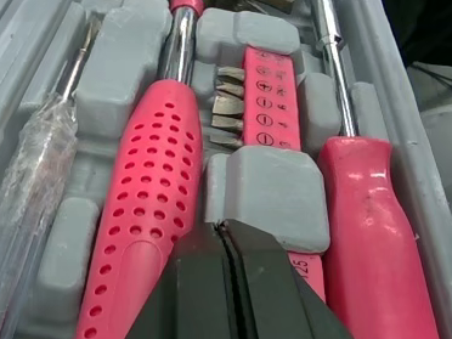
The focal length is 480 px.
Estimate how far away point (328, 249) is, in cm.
11.1
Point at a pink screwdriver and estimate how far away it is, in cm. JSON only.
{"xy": [377, 259], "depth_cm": 10.7}
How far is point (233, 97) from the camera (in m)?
0.14
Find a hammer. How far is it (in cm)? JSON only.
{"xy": [148, 221], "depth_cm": 10.1}
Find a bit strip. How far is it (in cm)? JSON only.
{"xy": [267, 107], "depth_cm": 13.7}
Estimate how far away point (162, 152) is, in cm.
11.4
